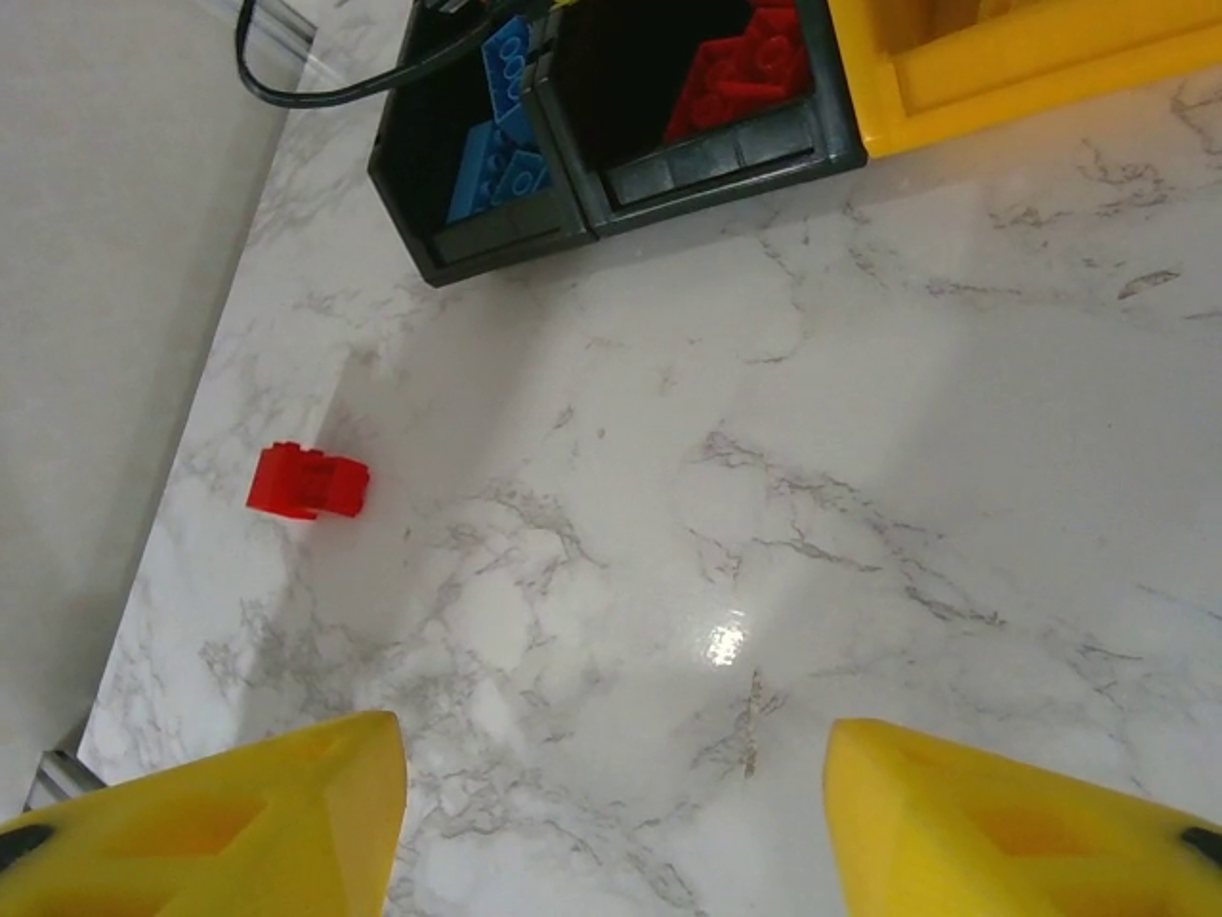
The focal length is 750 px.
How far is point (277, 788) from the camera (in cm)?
7.1
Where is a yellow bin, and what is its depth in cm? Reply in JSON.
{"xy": [940, 67], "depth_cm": 22.8}
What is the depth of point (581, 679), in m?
0.301
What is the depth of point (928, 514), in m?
0.234
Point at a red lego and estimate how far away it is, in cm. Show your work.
Pixel: (298, 482)
Opposite edges: (300, 517), (319, 451)
Span in pixels = √((319 − 300)² + (517 − 451)²) = 69 px
True span ≈ 4.3 cm
Distance from the camera = focal length × true span / span in pixels = 750 × 4.3 / 69 = 46.7 cm
